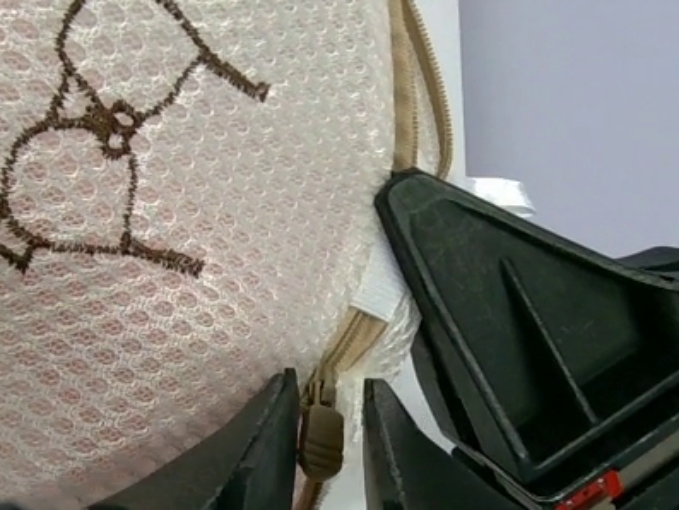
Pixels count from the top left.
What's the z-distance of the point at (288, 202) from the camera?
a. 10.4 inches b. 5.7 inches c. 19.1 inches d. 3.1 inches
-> b.
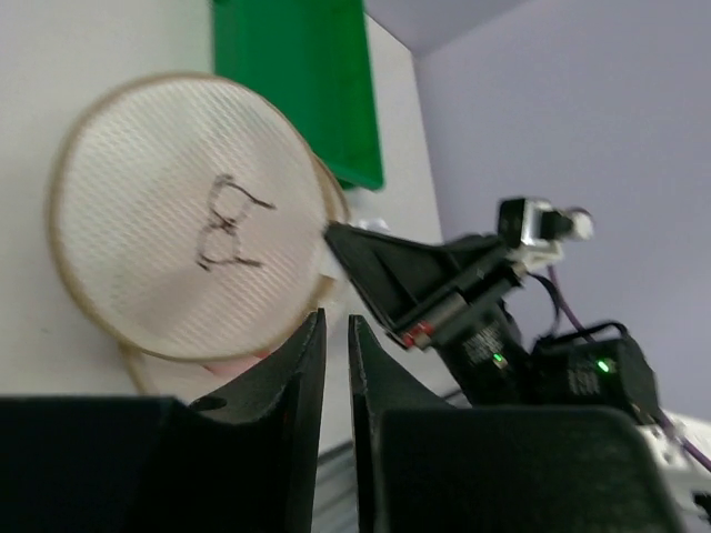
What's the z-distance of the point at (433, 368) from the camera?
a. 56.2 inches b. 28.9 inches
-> b.
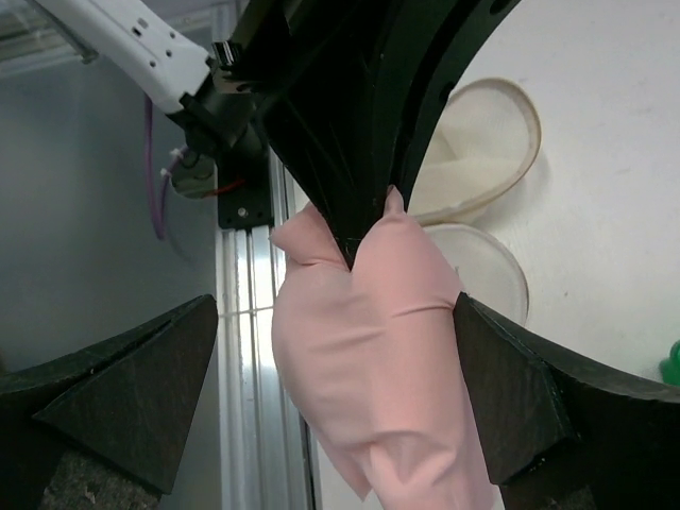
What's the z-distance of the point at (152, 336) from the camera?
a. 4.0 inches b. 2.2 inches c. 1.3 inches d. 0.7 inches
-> a.
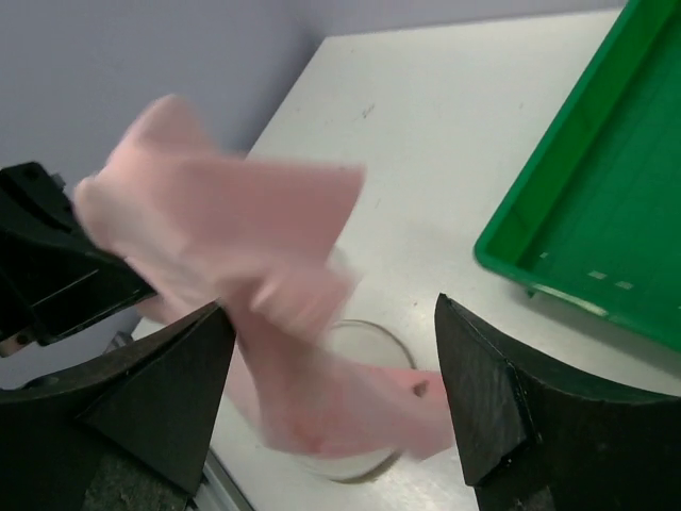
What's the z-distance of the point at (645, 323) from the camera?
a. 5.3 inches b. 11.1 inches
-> b.
